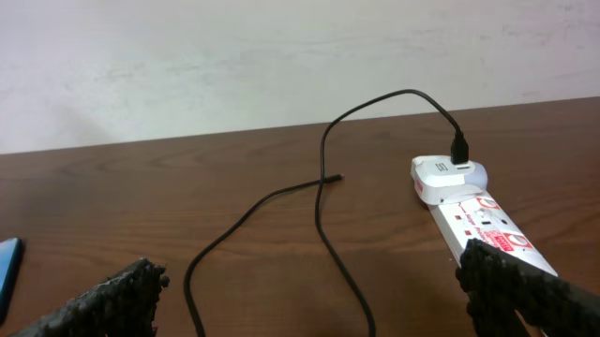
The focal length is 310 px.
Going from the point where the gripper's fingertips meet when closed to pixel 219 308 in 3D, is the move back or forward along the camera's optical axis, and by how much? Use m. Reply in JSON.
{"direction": "forward", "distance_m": 0.183}

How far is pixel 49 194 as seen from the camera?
503mm

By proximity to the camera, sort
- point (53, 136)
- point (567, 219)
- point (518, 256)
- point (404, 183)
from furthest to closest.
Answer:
point (53, 136), point (404, 183), point (567, 219), point (518, 256)

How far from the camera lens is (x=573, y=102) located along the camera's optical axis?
0.549 meters

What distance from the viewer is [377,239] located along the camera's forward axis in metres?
0.326

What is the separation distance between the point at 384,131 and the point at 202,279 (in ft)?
1.280

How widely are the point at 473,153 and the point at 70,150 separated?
31.01 inches

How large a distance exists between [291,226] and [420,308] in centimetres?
16.3

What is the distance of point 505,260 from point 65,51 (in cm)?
74.4

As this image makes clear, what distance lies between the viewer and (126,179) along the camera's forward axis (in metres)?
0.515

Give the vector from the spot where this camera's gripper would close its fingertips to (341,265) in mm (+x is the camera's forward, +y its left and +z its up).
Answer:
(205, -44, -62)

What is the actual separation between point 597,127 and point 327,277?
0.495 meters

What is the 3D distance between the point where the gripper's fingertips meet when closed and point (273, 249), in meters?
0.246

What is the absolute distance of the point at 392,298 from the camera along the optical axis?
0.264 metres

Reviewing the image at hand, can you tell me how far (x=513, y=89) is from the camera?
56.1 centimetres

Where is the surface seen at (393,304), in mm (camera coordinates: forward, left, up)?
(259, -82, -118)

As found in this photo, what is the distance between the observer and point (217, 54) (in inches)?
22.01

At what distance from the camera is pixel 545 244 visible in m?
0.291

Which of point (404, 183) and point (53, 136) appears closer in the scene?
point (404, 183)

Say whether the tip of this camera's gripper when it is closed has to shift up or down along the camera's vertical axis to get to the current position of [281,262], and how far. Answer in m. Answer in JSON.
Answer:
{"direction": "down", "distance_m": 0.064}

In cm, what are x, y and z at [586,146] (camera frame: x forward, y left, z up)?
(42.6, -40.9, 2.9)

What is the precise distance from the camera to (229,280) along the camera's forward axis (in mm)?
304

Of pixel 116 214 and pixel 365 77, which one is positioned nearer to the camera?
pixel 116 214

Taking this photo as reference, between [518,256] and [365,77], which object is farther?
[365,77]

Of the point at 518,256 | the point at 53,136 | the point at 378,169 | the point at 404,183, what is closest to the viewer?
the point at 518,256

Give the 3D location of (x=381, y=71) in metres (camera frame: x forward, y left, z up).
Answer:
(0.557, -0.154, 0.175)

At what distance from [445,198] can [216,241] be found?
0.848 feet
